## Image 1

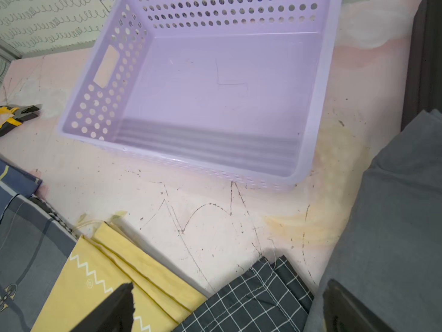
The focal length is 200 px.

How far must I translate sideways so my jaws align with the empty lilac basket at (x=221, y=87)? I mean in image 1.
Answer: left: 11 mm
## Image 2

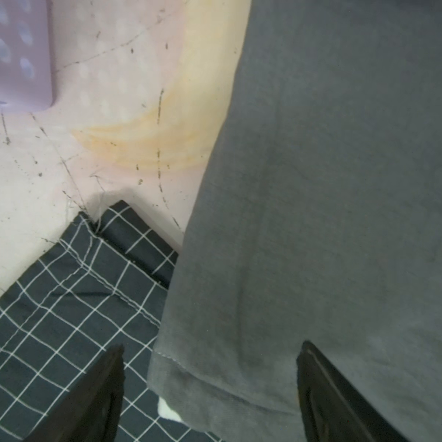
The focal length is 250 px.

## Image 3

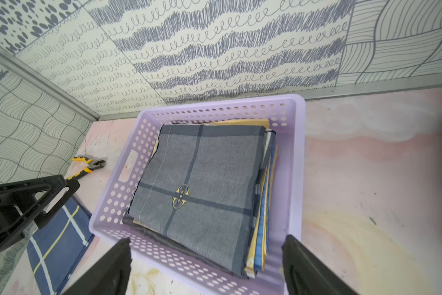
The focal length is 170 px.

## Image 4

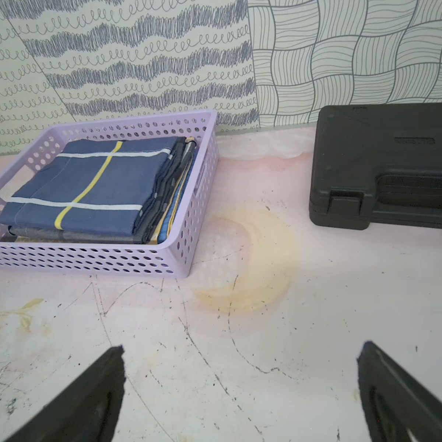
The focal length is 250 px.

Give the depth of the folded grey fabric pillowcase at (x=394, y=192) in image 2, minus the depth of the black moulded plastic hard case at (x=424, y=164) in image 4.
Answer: -166 mm
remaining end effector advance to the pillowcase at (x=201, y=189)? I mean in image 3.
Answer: 157 mm
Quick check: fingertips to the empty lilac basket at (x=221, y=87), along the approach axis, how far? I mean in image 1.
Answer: 288 mm
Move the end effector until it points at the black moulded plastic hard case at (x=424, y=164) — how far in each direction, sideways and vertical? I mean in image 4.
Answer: right: 217 mm, then up: 9 mm
